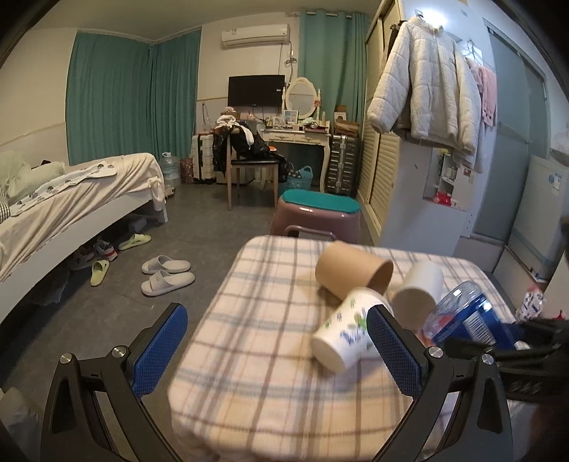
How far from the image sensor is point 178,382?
0.18 m

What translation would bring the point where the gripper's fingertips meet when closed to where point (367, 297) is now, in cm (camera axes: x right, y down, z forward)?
(10.0, 2.5, 9.1)

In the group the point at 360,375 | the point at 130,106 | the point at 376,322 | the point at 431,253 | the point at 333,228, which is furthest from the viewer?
the point at 130,106

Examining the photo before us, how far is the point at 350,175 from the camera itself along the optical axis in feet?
7.17

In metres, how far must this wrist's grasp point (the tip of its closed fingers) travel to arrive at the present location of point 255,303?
0.18

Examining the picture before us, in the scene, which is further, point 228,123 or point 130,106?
point 130,106

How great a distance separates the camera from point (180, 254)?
128.3 centimetres

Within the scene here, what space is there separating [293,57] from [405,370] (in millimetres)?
3013

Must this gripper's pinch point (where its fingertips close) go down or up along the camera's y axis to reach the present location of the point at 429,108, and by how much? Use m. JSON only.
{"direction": "up", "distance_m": 0.653}

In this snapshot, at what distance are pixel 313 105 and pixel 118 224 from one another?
2392mm

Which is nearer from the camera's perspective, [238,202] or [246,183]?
[238,202]

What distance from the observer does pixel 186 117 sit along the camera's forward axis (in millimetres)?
2654

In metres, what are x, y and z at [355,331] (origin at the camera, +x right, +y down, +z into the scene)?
(0.078, 0.087, 0.194)

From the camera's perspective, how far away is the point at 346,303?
23.0cm

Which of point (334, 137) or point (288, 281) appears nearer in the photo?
point (288, 281)

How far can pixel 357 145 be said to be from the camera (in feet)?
6.75

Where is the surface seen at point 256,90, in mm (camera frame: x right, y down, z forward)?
(-250, -1901, 2238)

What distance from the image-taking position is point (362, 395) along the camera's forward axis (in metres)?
0.18

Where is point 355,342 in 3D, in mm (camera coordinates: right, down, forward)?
(77, 97, 188)

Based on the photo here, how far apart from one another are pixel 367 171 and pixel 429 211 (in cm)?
101.4

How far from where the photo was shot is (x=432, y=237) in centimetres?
117.1

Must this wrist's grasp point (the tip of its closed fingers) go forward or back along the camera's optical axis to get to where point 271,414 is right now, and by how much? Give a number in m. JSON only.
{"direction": "forward", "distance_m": 0.033}

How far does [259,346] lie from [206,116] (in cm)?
316.4

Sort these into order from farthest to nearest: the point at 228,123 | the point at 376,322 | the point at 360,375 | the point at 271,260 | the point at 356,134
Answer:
the point at 356,134
the point at 228,123
the point at 271,260
the point at 360,375
the point at 376,322

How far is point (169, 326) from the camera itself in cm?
8.4

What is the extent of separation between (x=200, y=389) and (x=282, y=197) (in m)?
0.75

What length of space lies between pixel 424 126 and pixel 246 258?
3.176 ft
